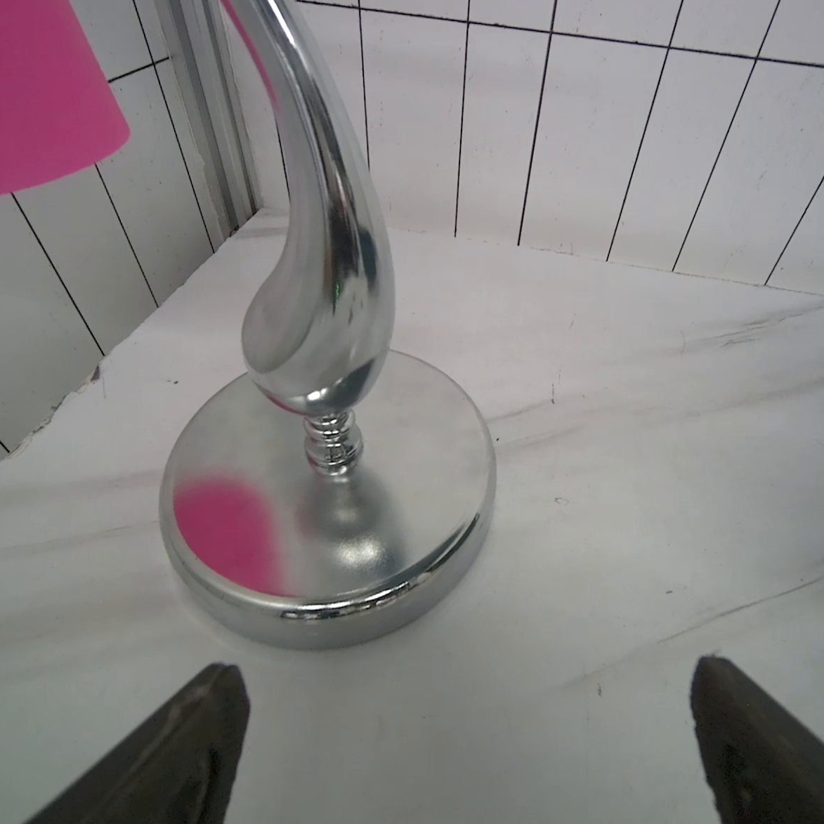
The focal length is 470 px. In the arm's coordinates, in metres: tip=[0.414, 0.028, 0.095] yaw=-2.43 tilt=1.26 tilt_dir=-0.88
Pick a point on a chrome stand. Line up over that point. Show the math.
Chrome stand: at (325, 518)
Where the gripper would land: (424, 768)
Gap right in the image: about -0.043 m
Gap up in the image: about 0.073 m
Image right, in the arm's axes = (cos(yaw), sin(yaw)) = (cos(-2.43), sin(-2.43)) = (-0.757, -0.653)
Image up, in the arm's axes = (-sin(yaw), cos(yaw)) = (0.653, -0.757)
Move = gap right * image right + gap up * image up = -0.043 * (-0.757, -0.653) + 0.073 * (0.653, -0.757) = (0.080, -0.027) m
Target = tip + move = (0.414, 0.028) + (0.080, -0.027) = (0.494, 0.001) m
Length of the move = sqrt(0.080^2 + (-0.027)^2) = 0.084 m
Lined up to begin with (within 0.02 m)? 0.084 >= 0.02, so no
